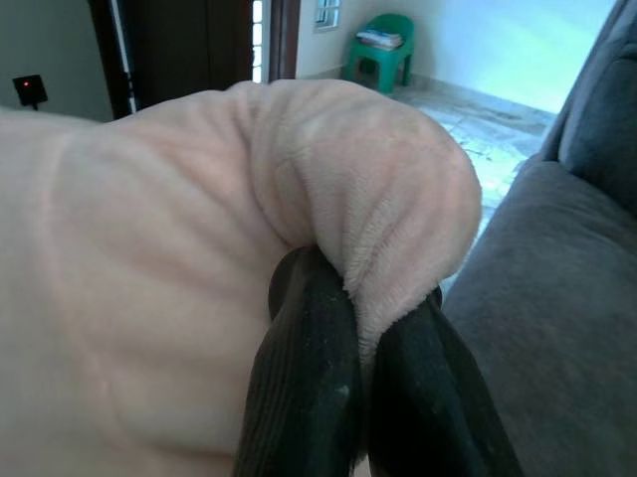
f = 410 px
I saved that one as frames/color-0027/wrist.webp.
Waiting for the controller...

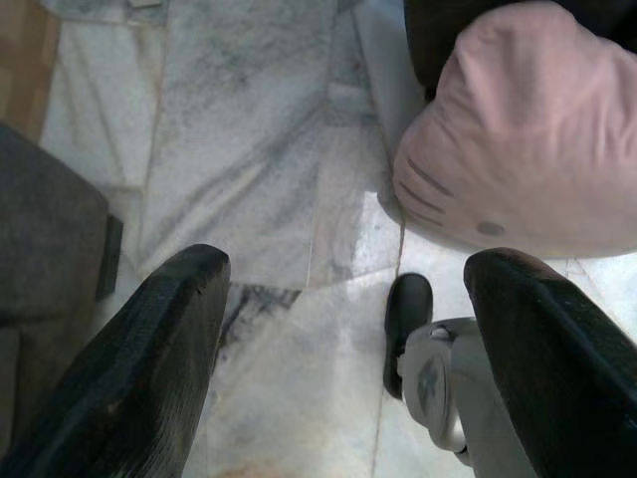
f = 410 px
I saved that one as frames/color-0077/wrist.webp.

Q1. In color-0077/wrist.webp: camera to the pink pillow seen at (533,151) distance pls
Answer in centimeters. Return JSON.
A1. {"answer_cm": 37.6}

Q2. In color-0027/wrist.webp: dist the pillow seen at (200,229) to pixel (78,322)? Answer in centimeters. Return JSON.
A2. {"answer_cm": 3.6}

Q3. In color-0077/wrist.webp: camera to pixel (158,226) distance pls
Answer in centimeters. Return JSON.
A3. {"answer_cm": 66.7}

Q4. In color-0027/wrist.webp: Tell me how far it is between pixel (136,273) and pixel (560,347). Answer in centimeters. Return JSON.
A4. {"answer_cm": 33.8}

